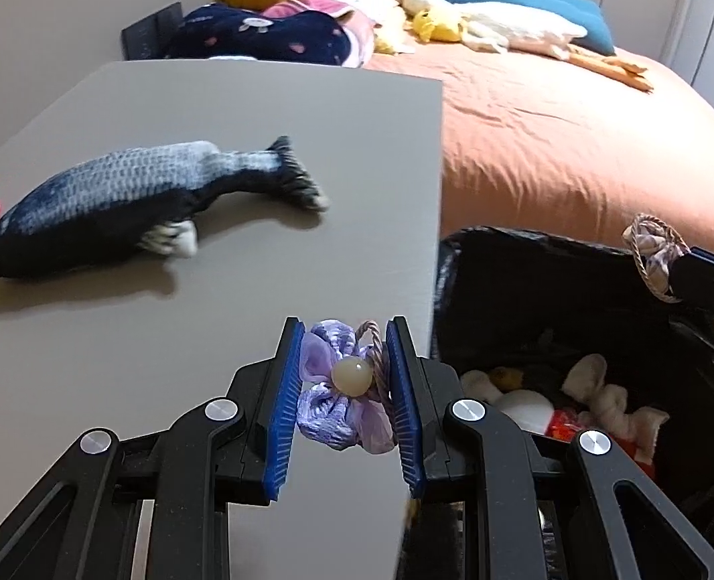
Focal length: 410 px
### What distance is the grey bench at pixel x=211, y=282 from the camera at, in cm?
The depth is 24.1 cm.

### Please tell me the depth of the spot at x=425, y=254 as seen from the camera. [cm]
Around 26.6 cm.

### Could you tell me how far apart the spot at x=671, y=285 and the grey bench at pixel x=211, y=282 really are, in cm?
Estimated: 24.0 cm.

### Estimate the camera's range to the spot at x=529, y=319. [cm]
Around 46.5 cm.

### The spot at x=671, y=285: less than 31 cm from camera?
yep

